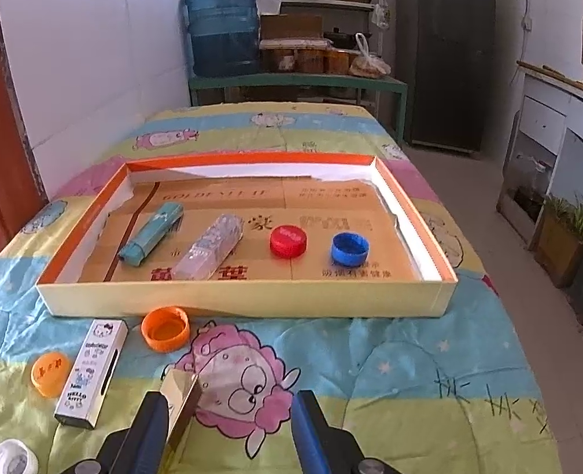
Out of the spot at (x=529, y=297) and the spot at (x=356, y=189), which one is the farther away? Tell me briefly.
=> The more distant is the spot at (x=529, y=297).
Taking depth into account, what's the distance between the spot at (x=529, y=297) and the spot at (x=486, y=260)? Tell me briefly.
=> It comes to 22.6 cm.
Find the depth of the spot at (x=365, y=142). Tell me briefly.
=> Looks like 56.3 cm.
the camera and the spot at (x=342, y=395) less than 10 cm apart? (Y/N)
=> N
